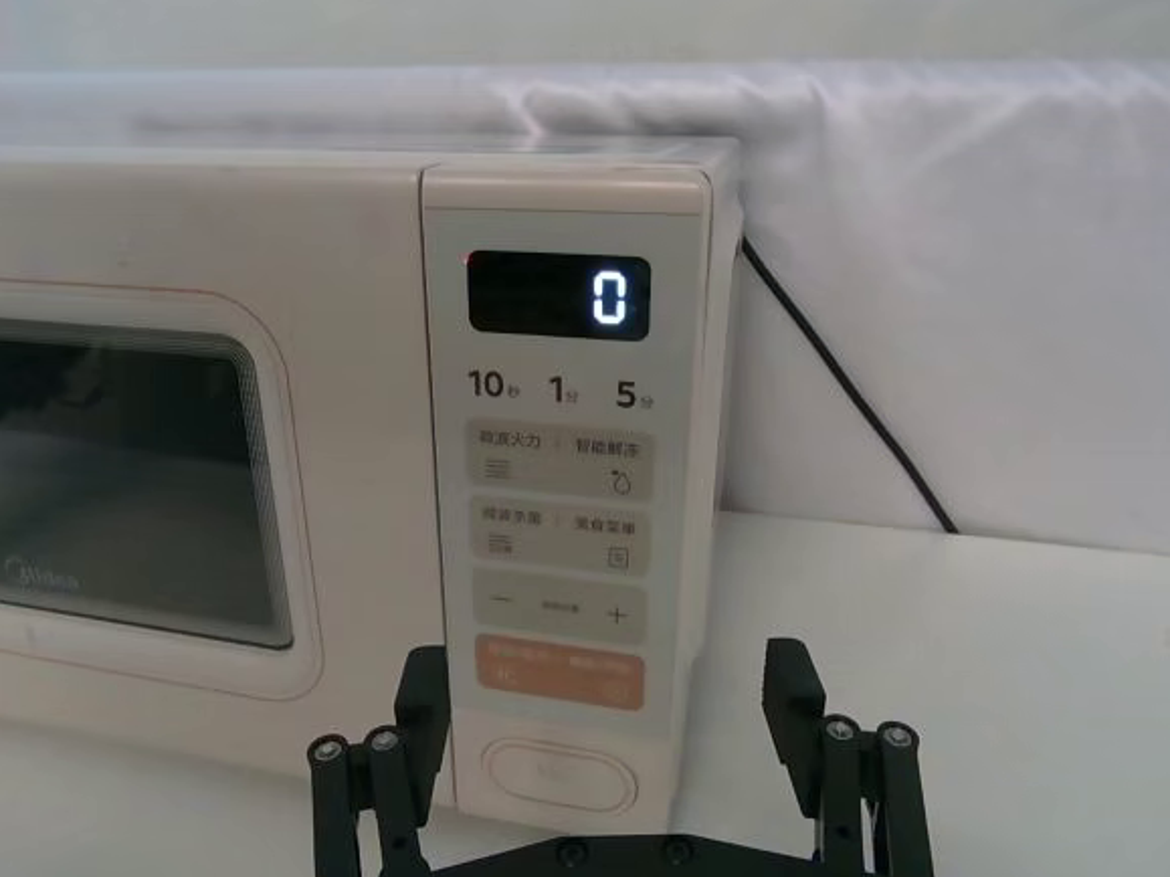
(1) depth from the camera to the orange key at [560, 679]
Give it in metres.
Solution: About 0.269 metres.
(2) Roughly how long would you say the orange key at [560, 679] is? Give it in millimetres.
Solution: It's 58 millimetres long.
